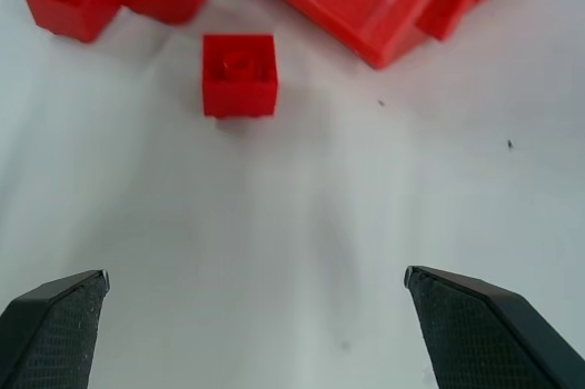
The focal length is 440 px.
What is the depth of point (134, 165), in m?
0.190
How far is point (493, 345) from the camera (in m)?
0.071
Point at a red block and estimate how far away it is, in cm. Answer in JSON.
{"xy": [240, 81], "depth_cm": 18.1}
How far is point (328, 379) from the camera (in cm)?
15.1
